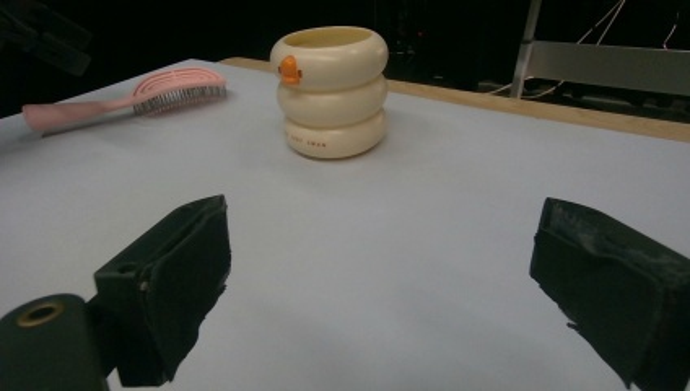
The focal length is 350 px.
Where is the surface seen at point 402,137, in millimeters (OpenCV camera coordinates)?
(59, -59, 354)

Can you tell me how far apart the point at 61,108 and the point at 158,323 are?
18.31 inches

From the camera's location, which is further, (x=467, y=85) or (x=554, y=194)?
(x=467, y=85)

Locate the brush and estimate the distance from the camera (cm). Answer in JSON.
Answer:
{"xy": [139, 93], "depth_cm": 43.5}

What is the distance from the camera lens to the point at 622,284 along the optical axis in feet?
0.20

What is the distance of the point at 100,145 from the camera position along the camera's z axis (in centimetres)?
38.3

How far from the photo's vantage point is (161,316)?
63 millimetres

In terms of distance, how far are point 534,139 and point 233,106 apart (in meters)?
0.35

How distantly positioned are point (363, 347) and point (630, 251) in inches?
5.49

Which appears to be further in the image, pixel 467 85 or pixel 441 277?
pixel 467 85

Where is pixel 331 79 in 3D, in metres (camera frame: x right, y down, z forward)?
(-0.010, -0.092, 0.277)

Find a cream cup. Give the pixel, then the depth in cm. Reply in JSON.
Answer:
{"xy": [331, 90], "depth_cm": 28.4}

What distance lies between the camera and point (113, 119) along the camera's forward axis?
1.449 ft

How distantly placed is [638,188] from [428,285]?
0.628 ft

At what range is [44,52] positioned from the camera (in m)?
0.33

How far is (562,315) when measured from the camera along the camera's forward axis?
0.606 feet

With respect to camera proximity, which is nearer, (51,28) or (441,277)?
(441,277)

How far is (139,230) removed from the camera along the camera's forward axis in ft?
0.86

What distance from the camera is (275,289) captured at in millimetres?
212
